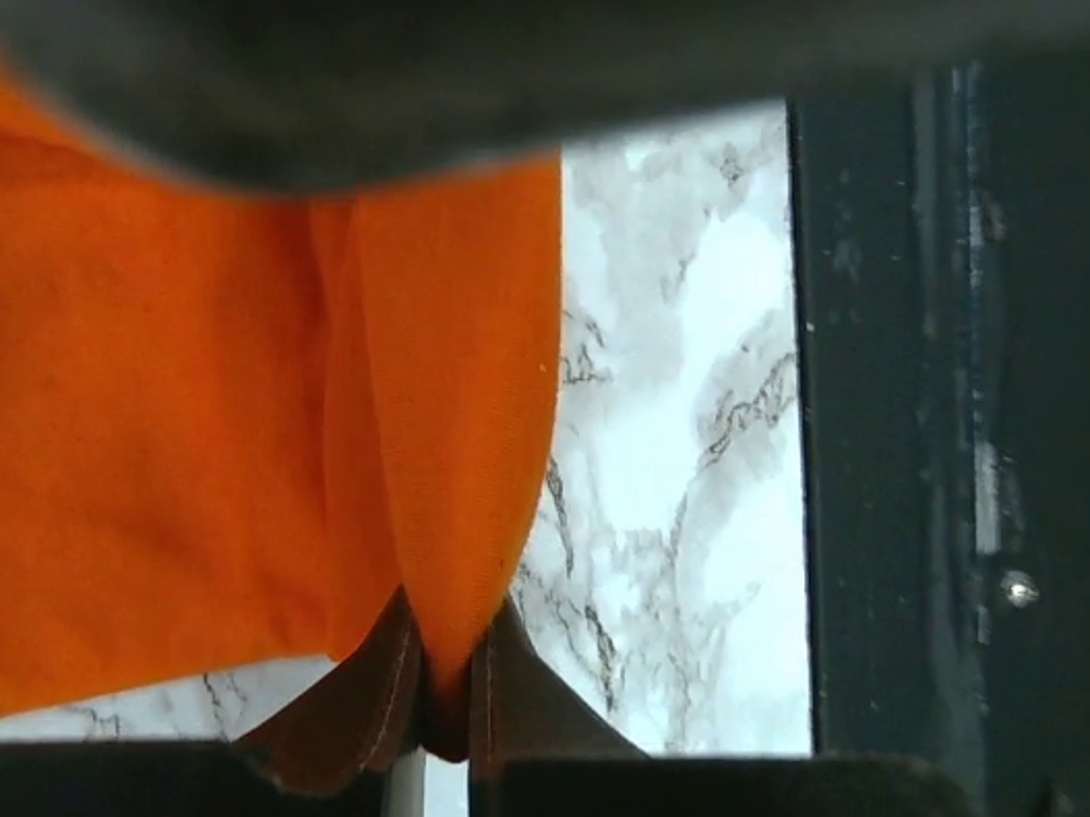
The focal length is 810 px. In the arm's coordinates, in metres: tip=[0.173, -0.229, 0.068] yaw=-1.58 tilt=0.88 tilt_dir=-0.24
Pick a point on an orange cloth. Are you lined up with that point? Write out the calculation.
Orange cloth: pixel (154, 429)
Spot straight below the gripper: (458, 608)
Gap right in the picture ≈ -0.057 m
Gap up in the picture ≈ 0.035 m
Picture right, in the arm's axes = (cos(yaw), sin(yaw)) = (cos(-1.58), sin(-1.58)) = (-0.009, -1.000)
Picture up, in the arm's axes = (-sin(yaw), cos(yaw)) = (1.000, -0.009)
Move = gap right × picture right + gap up × picture up = -0.057 × (-0.009, -1.000) + 0.035 × (1.000, -0.009) = (0.036, 0.057) m
Target = tip + move = (0.173, -0.229) + (0.036, 0.057) = (0.209, -0.172) m
Length of the move = √(0.036² + 0.057²) = 0.067 m
Lined up (within 0.02 m)? 0.067 ≥ 0.02, so no
